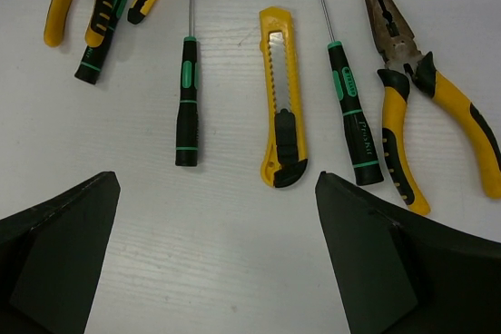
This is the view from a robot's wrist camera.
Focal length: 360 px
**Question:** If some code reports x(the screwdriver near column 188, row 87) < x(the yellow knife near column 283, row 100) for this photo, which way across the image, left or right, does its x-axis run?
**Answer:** Right

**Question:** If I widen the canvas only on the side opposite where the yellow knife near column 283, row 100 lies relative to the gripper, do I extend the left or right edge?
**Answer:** Left

